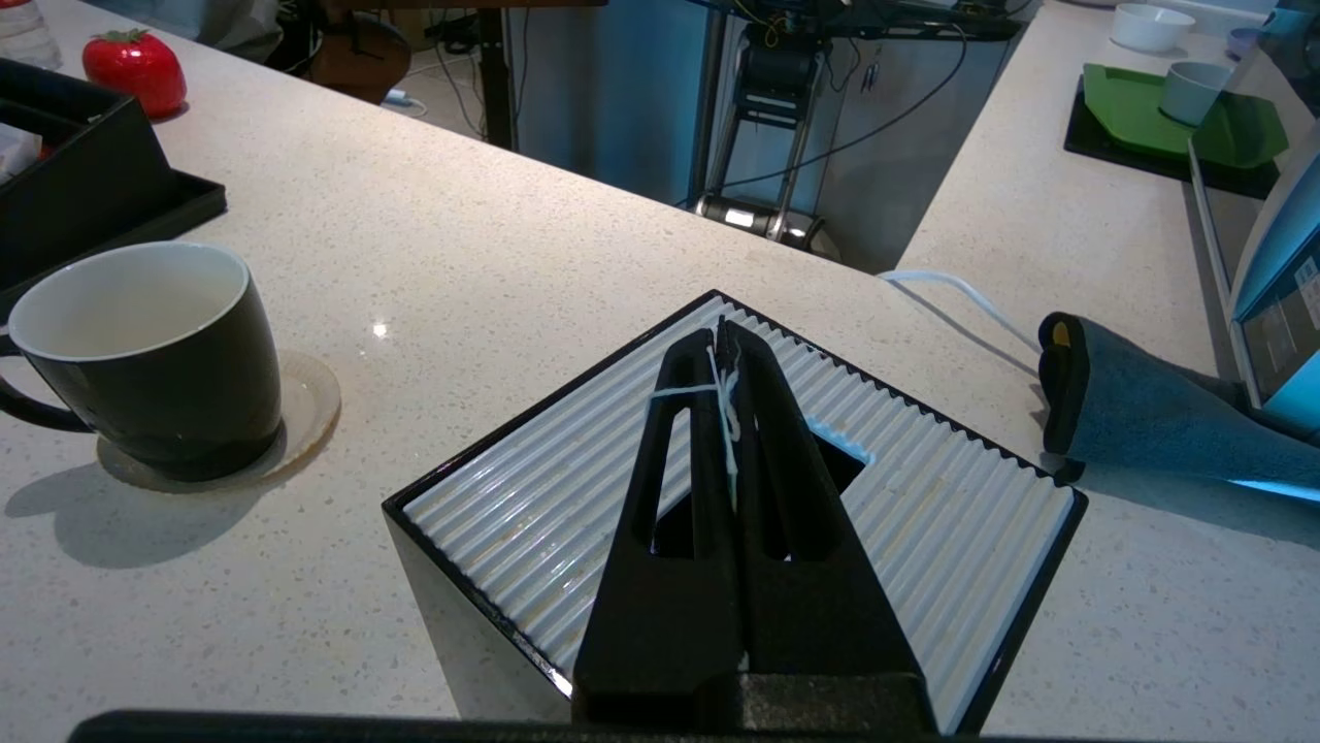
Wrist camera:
At full length, the cup seen at (144, 361) measures close to 117mm.
Comparing the black box seen at (517, 505) and the blue cloth seen at (1144, 412), the smaller distance from the camera belongs to the black box.
The estimated depth of the cup seen at (144, 361) from the camera is 272mm.
The vector from the black box seen at (517, 505) to the blue cloth seen at (1144, 412) has a length of 373mm.
